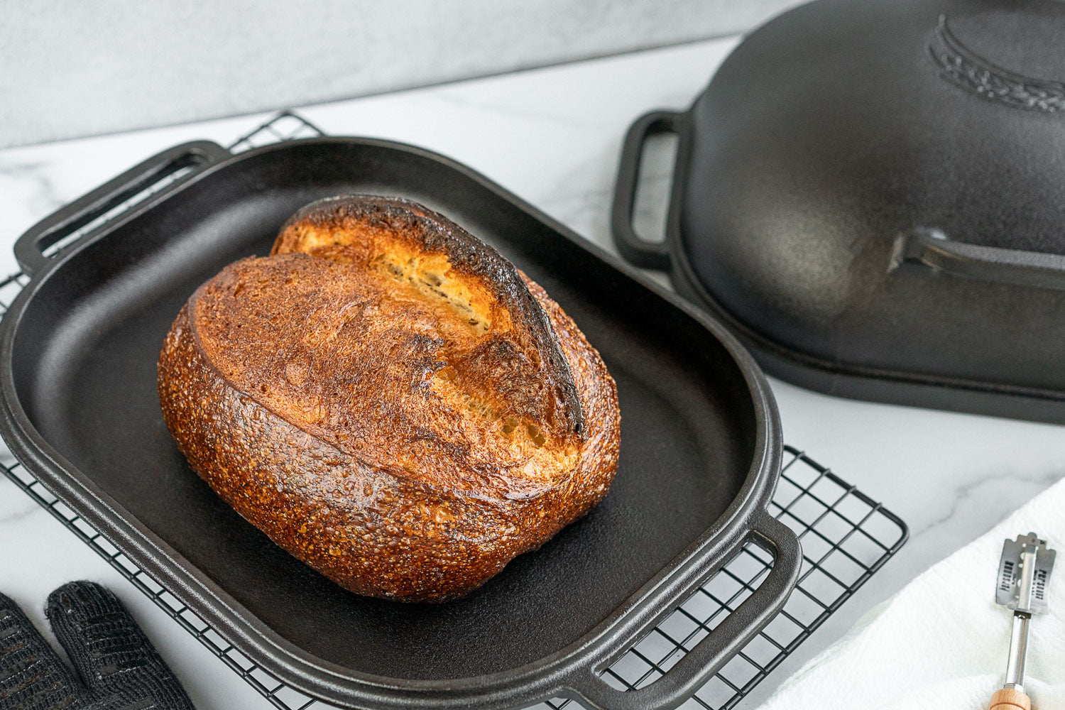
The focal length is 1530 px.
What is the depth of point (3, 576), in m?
0.69
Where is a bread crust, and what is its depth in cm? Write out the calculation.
Pixel: (389, 400)
Edge pixels: (175, 321), (609, 483)
Apparent size = √((609 - 175)² + (483 - 321)²) = 463 px
Real size ≈ 19.5 cm
Depth = focal length · real size / apparent size = 1530 · 19.5 / 463 = 64.4 cm
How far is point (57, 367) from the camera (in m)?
0.73
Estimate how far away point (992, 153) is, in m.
0.70
